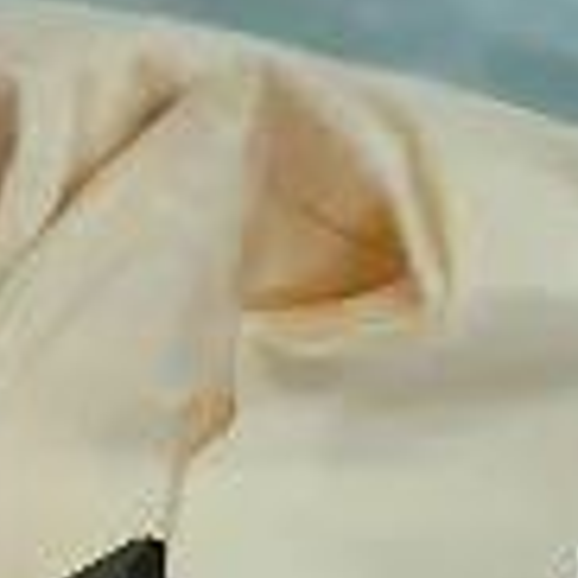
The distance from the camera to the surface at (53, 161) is 29.1 centimeters.
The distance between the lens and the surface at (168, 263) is 30.7 centimeters.
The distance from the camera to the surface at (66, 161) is 29.3 centimeters.
